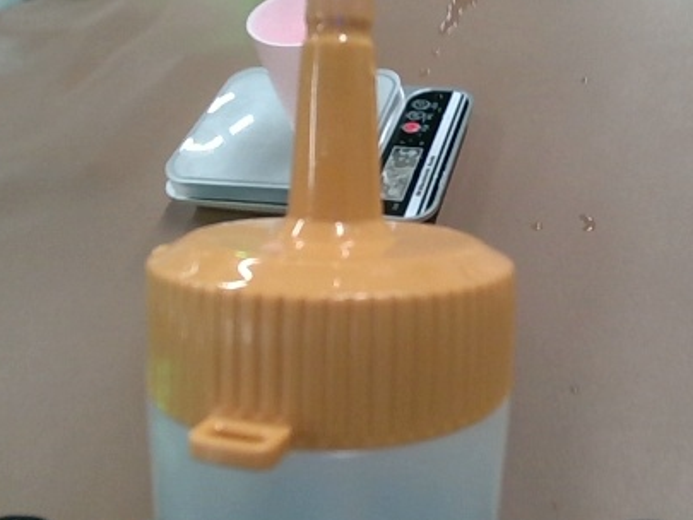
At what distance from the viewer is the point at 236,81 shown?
0.541 metres

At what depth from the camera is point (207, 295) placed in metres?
0.074

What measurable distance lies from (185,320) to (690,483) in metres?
0.295

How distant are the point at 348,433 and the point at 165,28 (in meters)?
0.725

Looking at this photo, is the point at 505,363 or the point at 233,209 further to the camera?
the point at 233,209

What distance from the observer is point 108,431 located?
38.0 centimetres

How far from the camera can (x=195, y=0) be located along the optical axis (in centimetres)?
75.3

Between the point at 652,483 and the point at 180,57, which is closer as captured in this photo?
the point at 652,483

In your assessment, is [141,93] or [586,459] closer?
[586,459]

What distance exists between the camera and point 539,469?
313 mm

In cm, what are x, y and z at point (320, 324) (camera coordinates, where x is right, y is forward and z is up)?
(-0.3, 7.0, -0.7)

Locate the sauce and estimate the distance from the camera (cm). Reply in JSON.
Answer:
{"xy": [329, 399], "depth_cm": 7.1}

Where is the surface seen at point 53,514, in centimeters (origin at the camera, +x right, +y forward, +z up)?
(-15.0, 35.3, -13.1)

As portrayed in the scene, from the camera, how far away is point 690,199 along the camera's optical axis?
40.8 cm

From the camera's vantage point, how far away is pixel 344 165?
0.086 meters

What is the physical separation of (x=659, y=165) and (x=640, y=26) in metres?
0.186

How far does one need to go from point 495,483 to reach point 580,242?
17.5cm

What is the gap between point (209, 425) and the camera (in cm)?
7.4
